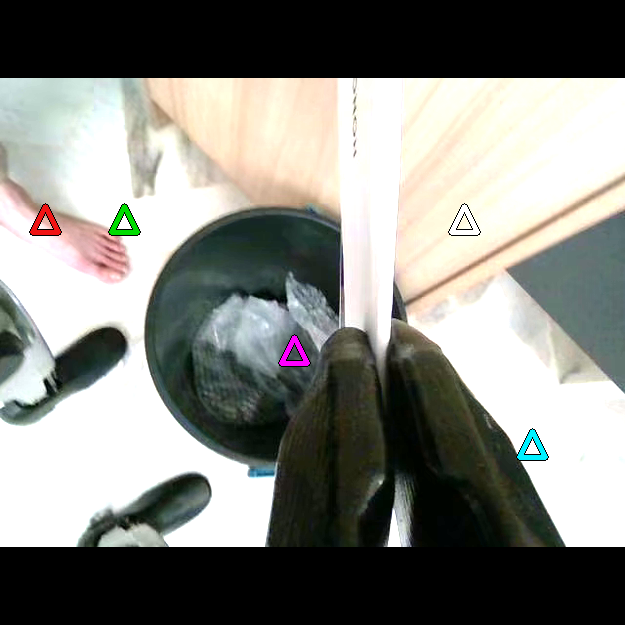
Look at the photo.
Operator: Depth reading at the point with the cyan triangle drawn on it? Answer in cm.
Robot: 77.9
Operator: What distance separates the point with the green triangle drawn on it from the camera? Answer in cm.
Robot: 68.6
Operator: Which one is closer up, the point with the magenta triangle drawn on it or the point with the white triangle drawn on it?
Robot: point with the white triangle drawn on it
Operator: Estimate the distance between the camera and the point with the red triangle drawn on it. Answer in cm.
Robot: 60.6
